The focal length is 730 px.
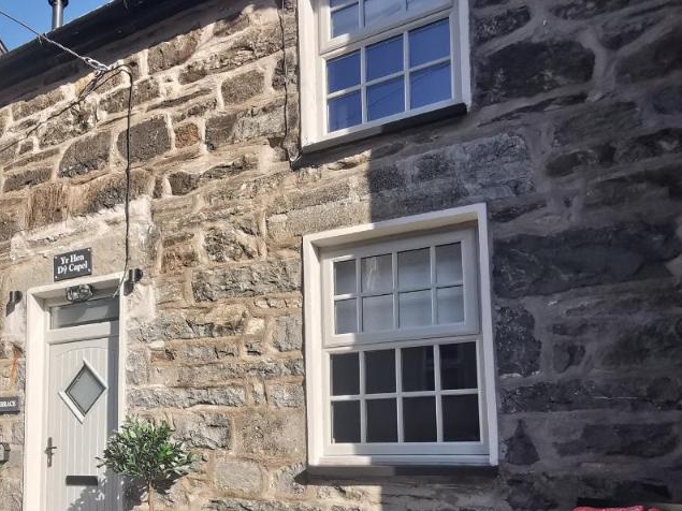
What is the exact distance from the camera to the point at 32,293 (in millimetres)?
5644

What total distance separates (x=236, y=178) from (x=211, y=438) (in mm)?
1769

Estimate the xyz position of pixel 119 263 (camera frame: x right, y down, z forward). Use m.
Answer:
(-1.65, 0.05, 5.32)

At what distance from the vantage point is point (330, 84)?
5.11 meters

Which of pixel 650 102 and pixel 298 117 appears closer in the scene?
pixel 650 102

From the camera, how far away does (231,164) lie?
508 centimetres

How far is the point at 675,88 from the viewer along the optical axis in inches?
159

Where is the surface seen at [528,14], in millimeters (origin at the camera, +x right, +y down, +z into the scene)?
(1002, -1311, 4435)

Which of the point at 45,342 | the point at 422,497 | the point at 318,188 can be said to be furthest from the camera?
the point at 45,342

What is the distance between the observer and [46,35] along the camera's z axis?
5.90 meters

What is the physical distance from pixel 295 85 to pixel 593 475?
9.71 feet

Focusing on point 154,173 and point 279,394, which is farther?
point 154,173

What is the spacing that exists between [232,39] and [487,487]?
3.47 m

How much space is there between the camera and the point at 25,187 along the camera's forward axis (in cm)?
601

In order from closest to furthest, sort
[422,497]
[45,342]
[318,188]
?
[422,497] → [318,188] → [45,342]

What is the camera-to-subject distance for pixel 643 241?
392cm

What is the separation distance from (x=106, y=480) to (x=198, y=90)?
9.67ft

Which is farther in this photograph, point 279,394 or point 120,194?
point 120,194

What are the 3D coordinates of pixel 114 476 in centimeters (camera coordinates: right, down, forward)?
(-166, 162, 508)

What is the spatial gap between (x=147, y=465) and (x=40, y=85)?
3.58 m

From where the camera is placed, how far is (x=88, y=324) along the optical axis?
5524 mm

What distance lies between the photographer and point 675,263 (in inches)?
151

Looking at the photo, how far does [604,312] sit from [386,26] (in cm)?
228
